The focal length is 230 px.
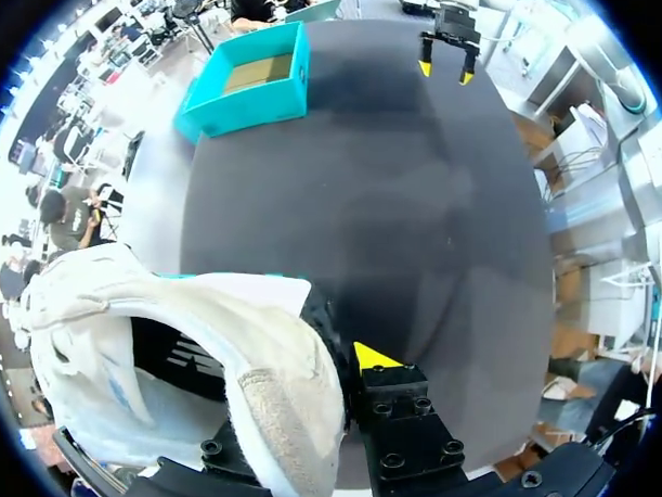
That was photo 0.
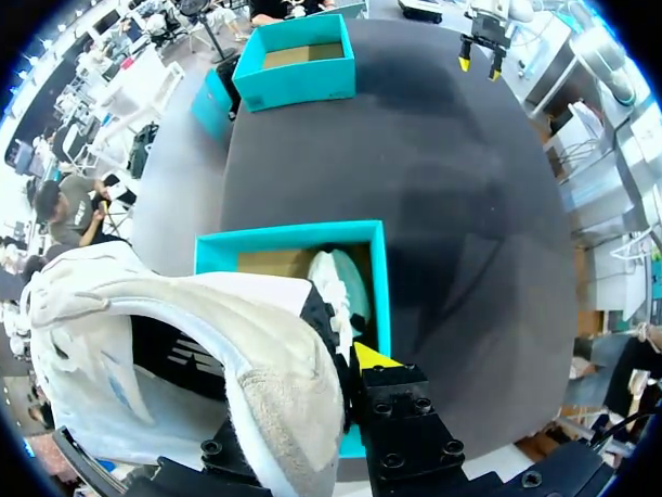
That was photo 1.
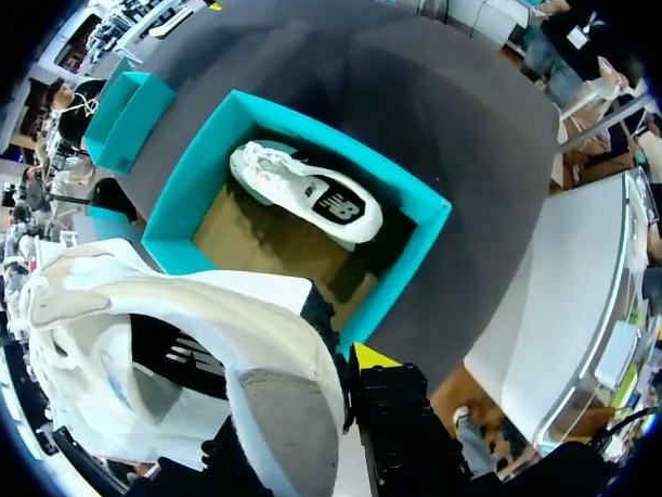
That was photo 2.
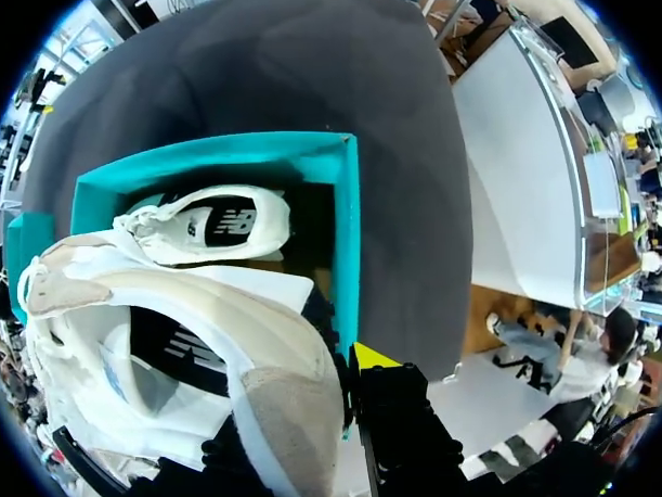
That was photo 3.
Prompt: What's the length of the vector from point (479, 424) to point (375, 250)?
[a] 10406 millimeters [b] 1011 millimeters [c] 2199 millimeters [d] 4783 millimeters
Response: [b] 1011 millimeters

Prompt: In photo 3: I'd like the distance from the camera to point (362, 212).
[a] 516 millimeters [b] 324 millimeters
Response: [b] 324 millimeters

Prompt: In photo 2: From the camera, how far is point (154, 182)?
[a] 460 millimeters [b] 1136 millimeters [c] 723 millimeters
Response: [a] 460 millimeters

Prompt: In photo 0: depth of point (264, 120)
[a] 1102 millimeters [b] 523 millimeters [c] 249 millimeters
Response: [b] 523 millimeters

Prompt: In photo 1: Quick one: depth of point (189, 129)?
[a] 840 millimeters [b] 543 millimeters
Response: [a] 840 millimeters

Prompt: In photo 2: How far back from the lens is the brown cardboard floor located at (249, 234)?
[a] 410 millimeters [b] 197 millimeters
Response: [a] 410 millimeters

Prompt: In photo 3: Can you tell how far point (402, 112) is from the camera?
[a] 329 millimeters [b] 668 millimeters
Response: [a] 329 millimeters

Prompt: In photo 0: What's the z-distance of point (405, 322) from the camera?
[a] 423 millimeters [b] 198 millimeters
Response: [a] 423 millimeters

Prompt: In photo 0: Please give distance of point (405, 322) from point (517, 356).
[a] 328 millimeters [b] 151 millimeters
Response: [a] 328 millimeters

